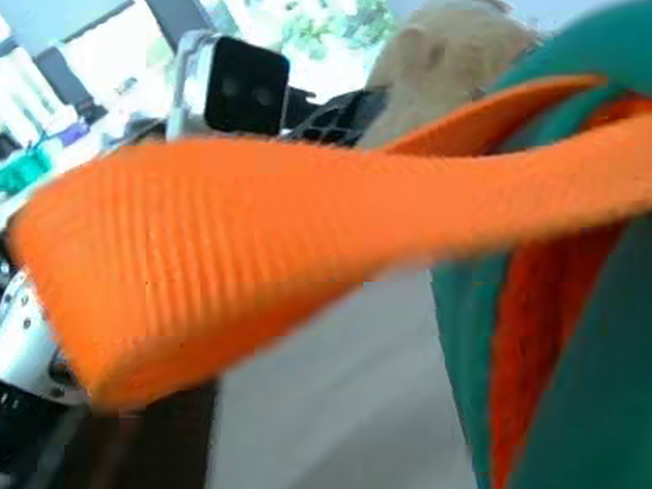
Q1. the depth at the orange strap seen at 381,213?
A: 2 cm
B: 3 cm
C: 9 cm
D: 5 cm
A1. D: 5 cm

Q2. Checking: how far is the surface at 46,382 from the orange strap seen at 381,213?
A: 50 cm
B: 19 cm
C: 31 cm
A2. C: 31 cm

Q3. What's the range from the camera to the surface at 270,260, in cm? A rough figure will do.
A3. 5 cm.

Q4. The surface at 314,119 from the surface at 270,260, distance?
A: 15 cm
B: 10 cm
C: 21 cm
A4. C: 21 cm

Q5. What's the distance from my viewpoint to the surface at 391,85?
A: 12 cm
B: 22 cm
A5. B: 22 cm

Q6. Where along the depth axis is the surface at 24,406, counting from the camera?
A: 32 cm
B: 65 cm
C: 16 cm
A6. A: 32 cm

